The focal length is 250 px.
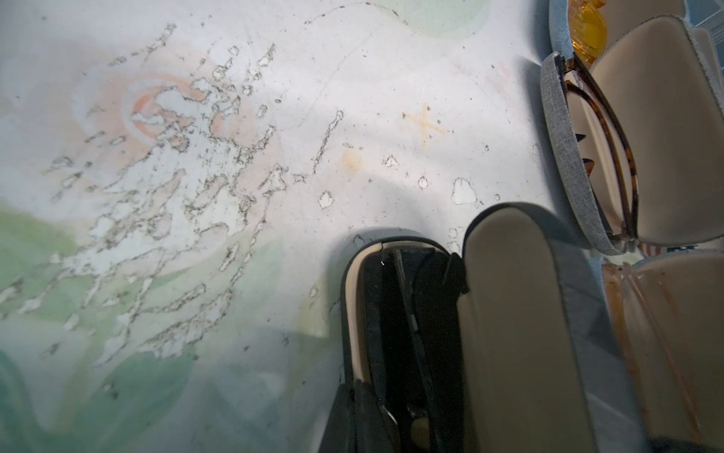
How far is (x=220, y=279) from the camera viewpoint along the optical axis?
0.329ft

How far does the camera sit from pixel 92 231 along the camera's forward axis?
0.290ft

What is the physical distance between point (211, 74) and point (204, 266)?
83 millimetres

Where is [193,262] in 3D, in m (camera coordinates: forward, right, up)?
(0.098, -0.062, -0.008)

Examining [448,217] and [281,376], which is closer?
[281,376]

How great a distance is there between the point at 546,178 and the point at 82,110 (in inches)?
10.94

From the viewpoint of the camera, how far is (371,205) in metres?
0.135

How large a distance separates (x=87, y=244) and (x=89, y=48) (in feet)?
0.243

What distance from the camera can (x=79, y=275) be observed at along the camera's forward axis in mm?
85

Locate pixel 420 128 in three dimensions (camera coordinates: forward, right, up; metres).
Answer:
(0.161, 0.042, 0.066)

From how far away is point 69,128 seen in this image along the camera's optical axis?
9.2cm

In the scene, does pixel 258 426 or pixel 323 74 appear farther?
pixel 323 74

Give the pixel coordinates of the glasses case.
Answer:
[354, 297]

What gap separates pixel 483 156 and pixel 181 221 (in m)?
0.185

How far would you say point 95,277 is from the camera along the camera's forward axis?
86mm

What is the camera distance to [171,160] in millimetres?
103

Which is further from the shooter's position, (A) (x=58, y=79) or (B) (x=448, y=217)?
(B) (x=448, y=217)

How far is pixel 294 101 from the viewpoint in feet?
0.427
